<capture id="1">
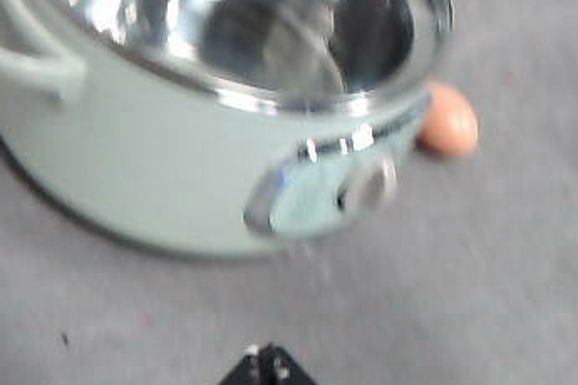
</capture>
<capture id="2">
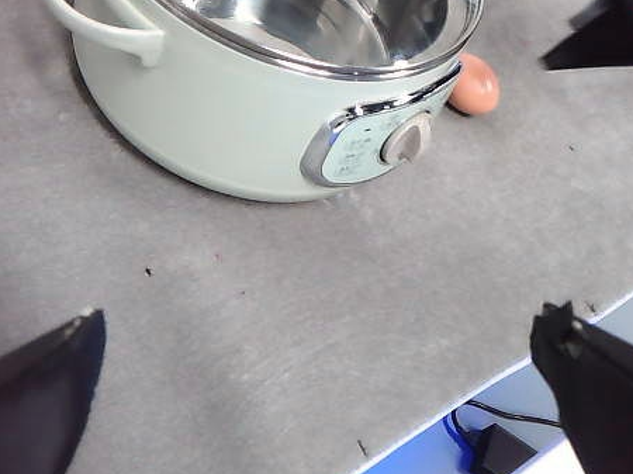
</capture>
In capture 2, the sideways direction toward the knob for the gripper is right.
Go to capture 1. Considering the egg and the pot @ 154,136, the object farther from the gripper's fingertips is the egg.
